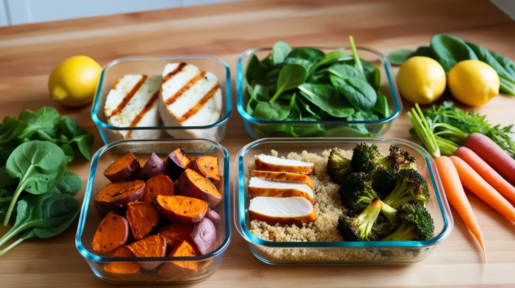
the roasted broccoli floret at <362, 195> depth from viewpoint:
0.684 m
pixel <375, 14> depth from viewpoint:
1.017 m
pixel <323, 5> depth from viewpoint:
1.040 m
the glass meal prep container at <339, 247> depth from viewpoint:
0.646 m
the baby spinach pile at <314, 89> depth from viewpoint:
0.809 m
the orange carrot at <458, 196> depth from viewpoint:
0.731 m
